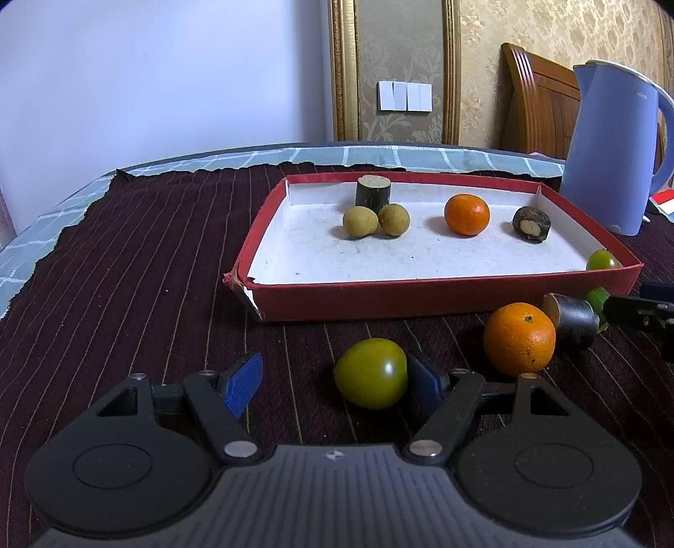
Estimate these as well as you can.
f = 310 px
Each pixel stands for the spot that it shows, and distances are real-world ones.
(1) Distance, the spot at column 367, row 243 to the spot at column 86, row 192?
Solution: 26.7 in
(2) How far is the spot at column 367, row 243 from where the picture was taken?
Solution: 10.4 in
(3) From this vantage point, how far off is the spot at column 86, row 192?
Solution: 21.3 in
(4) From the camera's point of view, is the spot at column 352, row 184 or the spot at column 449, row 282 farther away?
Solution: the spot at column 352, row 184
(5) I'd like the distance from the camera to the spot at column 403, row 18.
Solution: 25.9 in
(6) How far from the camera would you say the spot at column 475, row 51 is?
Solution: 30.8 in
